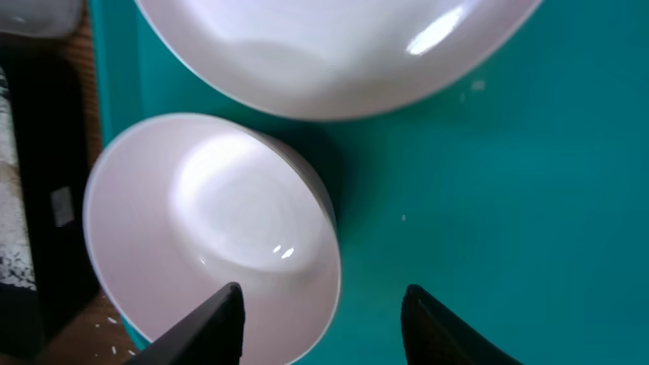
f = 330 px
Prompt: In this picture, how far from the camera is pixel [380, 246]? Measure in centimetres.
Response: 17.4 cm.

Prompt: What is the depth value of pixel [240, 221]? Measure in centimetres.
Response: 18.1 cm.

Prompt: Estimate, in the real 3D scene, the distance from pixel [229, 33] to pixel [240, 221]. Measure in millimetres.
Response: 96 mm.

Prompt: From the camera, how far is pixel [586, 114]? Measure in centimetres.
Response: 14.2 cm.

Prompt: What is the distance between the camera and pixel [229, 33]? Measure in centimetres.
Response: 15.9 cm.

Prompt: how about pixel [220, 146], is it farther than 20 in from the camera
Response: No.

